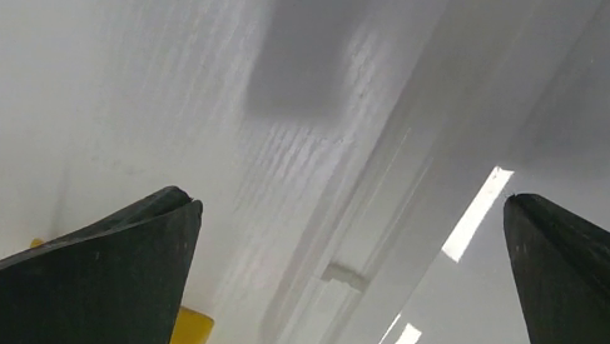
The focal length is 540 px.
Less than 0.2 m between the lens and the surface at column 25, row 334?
yes
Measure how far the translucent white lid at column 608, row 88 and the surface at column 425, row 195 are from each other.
0.064 m
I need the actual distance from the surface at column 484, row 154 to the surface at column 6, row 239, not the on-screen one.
0.194 m
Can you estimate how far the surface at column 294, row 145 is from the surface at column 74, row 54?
0.080 m
